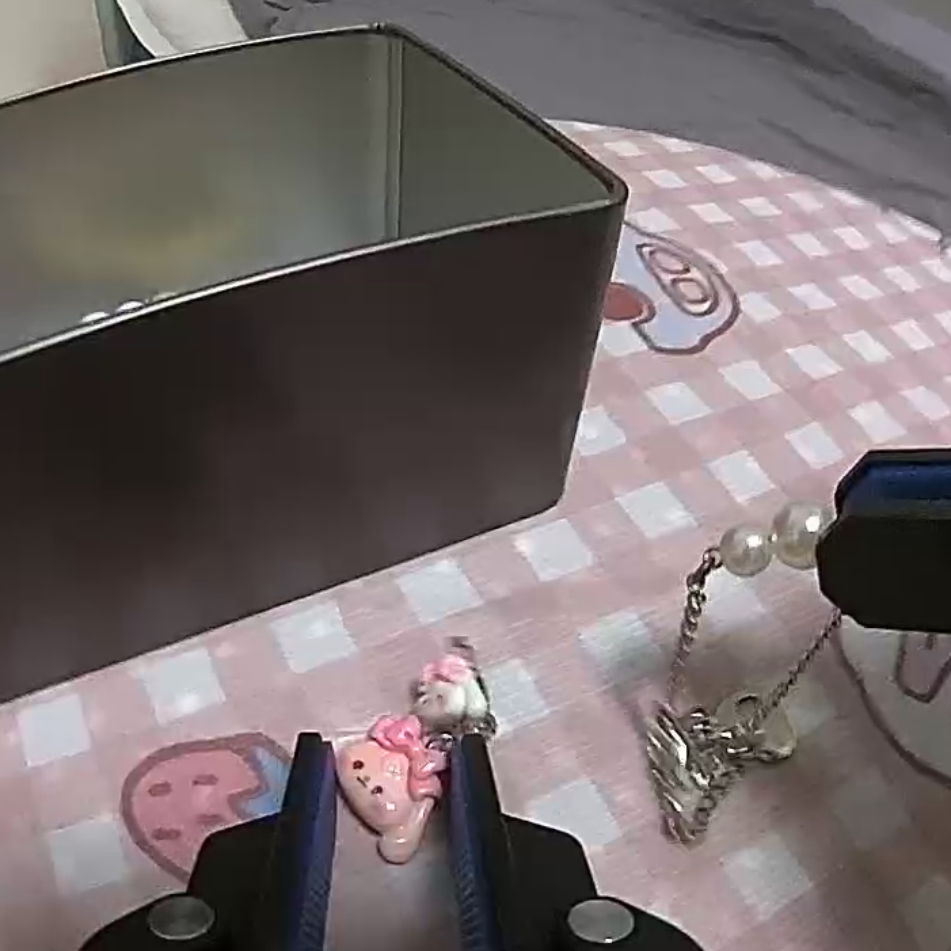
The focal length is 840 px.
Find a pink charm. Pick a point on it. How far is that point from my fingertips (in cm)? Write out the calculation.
Where the fingertips would meet: pixel (391, 773), depth ≈ 13.1 cm
Pink charm: pixel (390, 767), depth ≈ 12.3 cm
Forward = object depth − fingertip depth = 12.3 − 13.1 = -0.8 cm
Right of the fingertips ≈ 0.0 cm
Down from the fingertips ≈ -0.3 cm
Distance = √(forward² + right² + down²) = √((-0.8)² + 0.0² + (-0.3)²) = 0.9 cm
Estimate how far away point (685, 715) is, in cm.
13.4
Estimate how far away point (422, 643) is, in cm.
14.3
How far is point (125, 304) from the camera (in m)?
0.189
